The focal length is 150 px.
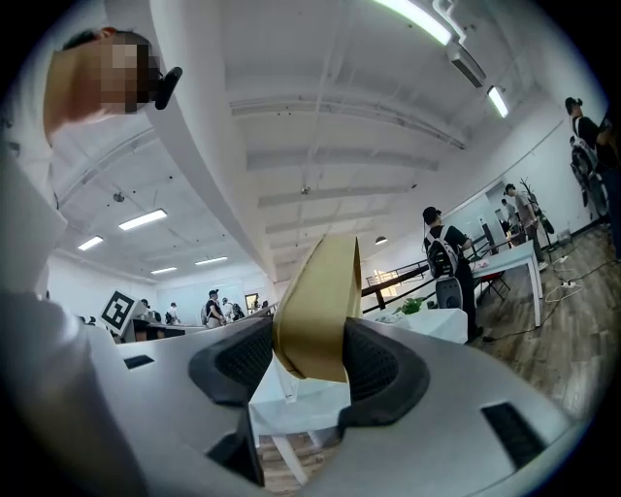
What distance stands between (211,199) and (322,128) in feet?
7.444

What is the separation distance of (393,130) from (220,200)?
3.532m

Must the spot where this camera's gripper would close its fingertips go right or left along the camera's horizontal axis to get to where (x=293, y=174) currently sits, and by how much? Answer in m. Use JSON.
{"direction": "left", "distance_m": 0.353}

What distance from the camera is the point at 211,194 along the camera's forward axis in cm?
120.5

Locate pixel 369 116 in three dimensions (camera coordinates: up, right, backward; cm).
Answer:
(214.0, 100.6, -188.0)

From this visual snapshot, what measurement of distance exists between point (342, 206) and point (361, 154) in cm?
229.9

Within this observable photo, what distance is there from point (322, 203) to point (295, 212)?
0.949 m

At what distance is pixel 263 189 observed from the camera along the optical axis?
11.506 feet

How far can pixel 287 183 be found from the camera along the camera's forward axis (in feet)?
11.606

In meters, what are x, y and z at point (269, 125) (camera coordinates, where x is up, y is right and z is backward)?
(1.952, -0.645, -1.963)

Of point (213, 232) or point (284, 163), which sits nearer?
point (284, 163)

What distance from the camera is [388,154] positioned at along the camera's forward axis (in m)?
3.101

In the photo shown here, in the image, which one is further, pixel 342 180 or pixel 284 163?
pixel 342 180

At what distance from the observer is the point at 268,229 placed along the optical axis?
17.382ft

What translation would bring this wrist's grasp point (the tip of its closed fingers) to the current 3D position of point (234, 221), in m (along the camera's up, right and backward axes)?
(0.353, -0.947, -1.643)

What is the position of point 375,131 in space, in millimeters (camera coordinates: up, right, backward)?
(2343, 1383, -2420)

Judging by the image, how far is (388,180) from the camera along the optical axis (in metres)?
4.242

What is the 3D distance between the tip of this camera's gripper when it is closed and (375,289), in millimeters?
1722

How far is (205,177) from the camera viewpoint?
1003 mm

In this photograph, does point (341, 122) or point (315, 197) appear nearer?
point (341, 122)

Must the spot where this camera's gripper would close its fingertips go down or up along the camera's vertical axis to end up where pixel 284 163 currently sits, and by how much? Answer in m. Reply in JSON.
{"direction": "up", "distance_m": 1.678}

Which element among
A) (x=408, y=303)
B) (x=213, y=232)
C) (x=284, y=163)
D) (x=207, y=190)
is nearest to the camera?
(x=408, y=303)

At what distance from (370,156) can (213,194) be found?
3.456m

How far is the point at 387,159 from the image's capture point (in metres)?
3.201

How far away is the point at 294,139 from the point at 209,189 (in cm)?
198.6

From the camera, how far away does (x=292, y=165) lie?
8.936ft

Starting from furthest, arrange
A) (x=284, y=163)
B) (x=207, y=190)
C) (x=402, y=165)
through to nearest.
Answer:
(x=402, y=165)
(x=284, y=163)
(x=207, y=190)
